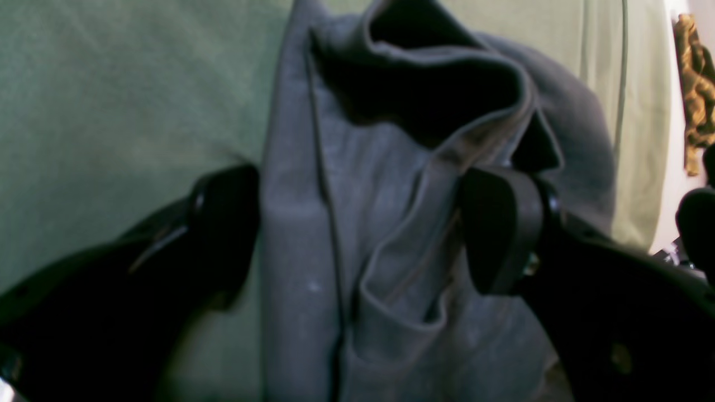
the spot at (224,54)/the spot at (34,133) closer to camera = the spot at (34,133)
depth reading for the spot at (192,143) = 93 mm
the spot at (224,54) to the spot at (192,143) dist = 30 mm
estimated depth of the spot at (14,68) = 69 mm
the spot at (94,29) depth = 77 mm
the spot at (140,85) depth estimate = 84 mm
